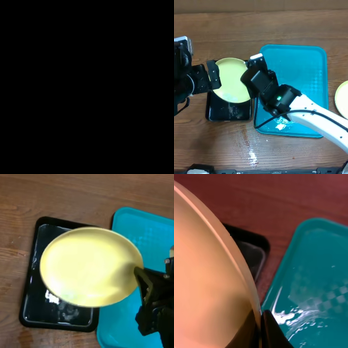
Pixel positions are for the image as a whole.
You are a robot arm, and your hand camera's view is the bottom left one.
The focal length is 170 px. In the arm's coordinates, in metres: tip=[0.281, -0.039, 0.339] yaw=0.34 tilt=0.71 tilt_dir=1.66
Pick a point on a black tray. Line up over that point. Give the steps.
Black tray: pixel (59, 316)
Going straight down, the gripper lands at: (48, 298)
Gap right in the picture ≈ 0.029 m
Gap up in the picture ≈ -0.043 m
Picture right, in the arm's axes = (cos(yaw), sin(yaw)) = (cos(0.34), sin(0.34)) = (0.943, 0.333)
Picture up, in the arm's axes = (-sin(yaw), cos(yaw)) = (-0.333, 0.943)
Move = gap right * picture right + gap up * picture up = 0.029 * (0.943, 0.333) + (-0.043) * (-0.333, 0.943) = (0.042, -0.031) m
Target = tip + move = (0.281, -0.039) + (0.042, -0.031) = (0.323, -0.070) m
Length of the move = sqrt(0.042^2 + (-0.031)^2) = 0.052 m
Lined up already (within 0.02 m)? 0.052 >= 0.02, so no
